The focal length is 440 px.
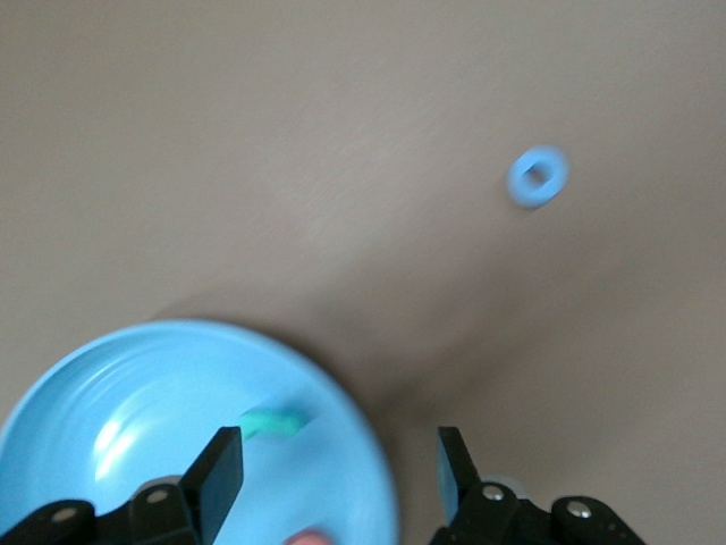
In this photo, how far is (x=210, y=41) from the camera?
0.218 metres

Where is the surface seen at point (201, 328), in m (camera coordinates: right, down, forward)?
(-0.077, 0.024, 0.204)

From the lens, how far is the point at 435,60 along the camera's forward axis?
0.213 meters

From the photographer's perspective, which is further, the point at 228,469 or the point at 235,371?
the point at 235,371

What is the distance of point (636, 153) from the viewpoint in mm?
210

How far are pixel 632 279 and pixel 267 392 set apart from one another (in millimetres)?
188

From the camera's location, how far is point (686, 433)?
21.6 centimetres

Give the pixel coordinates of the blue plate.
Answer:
(135, 396)

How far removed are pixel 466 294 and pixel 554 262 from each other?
0.149 feet

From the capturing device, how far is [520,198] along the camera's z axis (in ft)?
0.703

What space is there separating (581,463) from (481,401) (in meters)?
0.060

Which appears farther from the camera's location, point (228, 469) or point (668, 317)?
point (668, 317)

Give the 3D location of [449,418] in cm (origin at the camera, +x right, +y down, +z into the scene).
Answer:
(4.2, 7.1, 22.2)

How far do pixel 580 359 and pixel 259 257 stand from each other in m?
0.168

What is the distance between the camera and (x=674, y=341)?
21.4 cm

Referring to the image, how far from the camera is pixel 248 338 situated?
203mm

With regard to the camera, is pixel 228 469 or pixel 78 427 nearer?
pixel 228 469

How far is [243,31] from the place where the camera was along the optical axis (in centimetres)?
21.6
